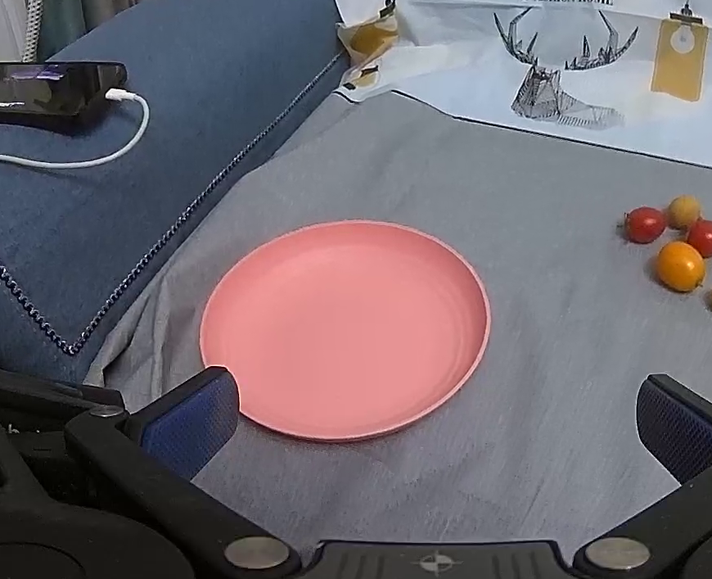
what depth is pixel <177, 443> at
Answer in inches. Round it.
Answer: About 4in.
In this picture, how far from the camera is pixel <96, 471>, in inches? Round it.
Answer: About 3in.
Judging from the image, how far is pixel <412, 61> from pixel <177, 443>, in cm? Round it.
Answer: About 70cm.
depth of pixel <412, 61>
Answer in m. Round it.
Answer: About 0.72m.
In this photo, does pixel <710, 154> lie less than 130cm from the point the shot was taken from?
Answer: Yes.
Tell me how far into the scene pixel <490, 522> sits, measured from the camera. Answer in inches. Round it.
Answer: About 13in.
